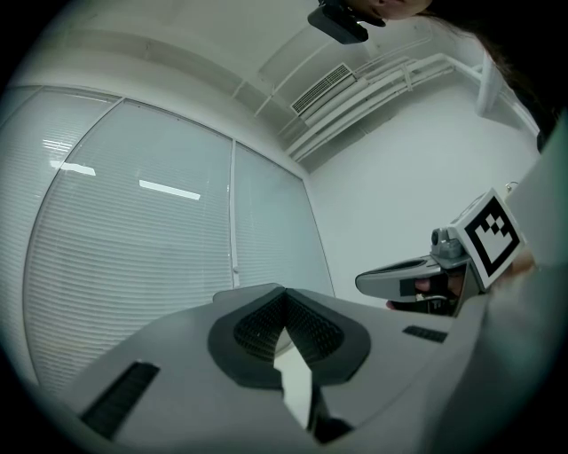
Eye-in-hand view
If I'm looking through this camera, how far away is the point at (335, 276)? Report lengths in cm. 132.8 cm
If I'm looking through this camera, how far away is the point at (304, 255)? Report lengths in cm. 121.4 cm
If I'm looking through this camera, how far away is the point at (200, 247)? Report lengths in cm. 63.7 cm
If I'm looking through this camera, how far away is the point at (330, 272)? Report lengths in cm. 137.6 cm
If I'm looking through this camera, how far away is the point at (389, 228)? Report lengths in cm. 110.1 cm
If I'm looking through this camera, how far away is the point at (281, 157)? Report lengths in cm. 169.3 cm
